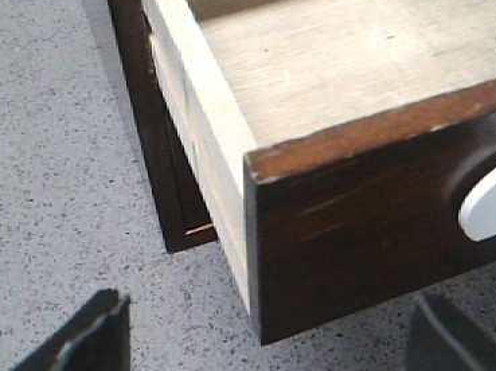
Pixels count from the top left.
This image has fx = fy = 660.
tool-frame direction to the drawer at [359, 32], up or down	Up.
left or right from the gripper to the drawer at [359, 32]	Right.
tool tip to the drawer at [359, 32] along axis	18.3 cm.
